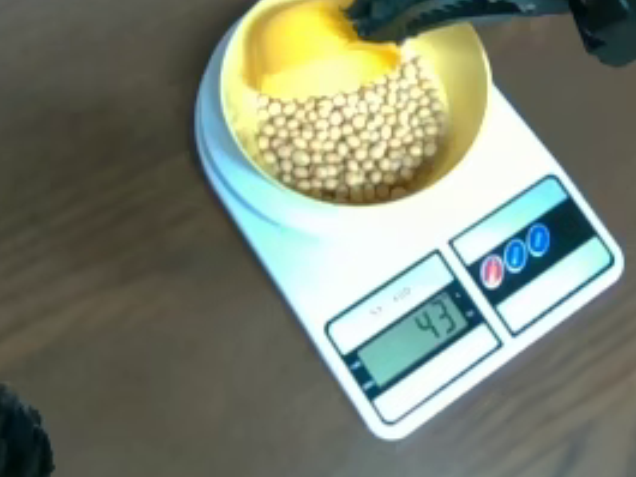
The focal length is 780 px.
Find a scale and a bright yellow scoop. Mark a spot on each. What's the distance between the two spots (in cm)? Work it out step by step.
Scale: pixel (430, 291), depth ≈ 37.6 cm
Bright yellow scoop: pixel (313, 61), depth ≈ 31.9 cm
Gap across the image ≈ 11.6 cm
Depth gap = 37.6 − 31.9 = 5.7 cm
Distance = √(gap across the image² + depth gap²) = √(11.6² + 5.7²) = 12.9 cm
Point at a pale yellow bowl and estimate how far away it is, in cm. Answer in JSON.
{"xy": [450, 51], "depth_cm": 37.1}
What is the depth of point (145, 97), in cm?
43.0
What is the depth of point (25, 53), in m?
0.44
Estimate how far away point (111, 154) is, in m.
0.42
